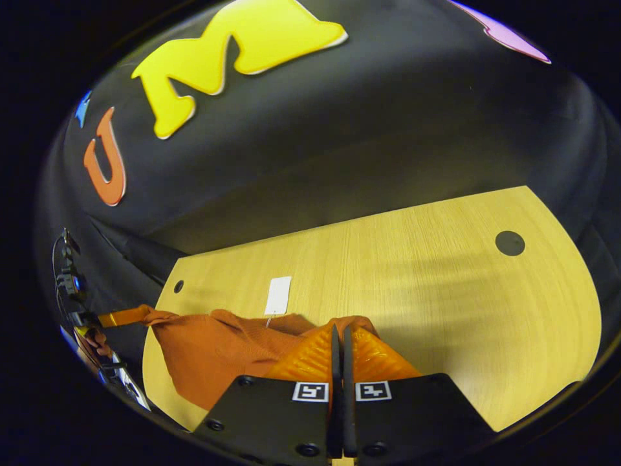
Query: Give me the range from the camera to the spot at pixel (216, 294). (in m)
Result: approx. 0.466 meters
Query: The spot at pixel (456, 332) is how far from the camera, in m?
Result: approx. 0.198 meters
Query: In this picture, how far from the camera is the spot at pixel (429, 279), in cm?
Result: approx. 27.8 centimeters
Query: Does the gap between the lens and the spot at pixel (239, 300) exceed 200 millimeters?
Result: yes
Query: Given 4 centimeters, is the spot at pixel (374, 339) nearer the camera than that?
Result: no
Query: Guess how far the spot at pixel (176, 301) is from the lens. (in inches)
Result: approx. 20.7 inches
